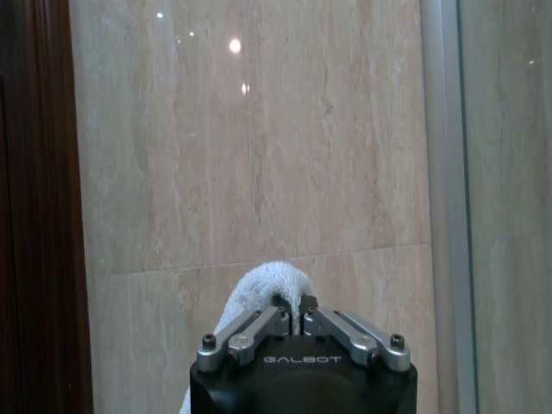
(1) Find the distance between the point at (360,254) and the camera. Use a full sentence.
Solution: In this image, the depth of the point at (360,254) is roughly 368 mm.
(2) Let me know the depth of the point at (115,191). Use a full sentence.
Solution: Along the camera's viewing axis, the point at (115,191) is 382 mm out.
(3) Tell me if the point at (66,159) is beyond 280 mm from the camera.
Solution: yes
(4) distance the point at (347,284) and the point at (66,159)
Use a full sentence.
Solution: The estimated distance from the point at (66,159) to the point at (347,284) is 390 mm.
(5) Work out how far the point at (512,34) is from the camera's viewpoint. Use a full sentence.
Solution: In this image, the depth of the point at (512,34) is roughly 339 mm.
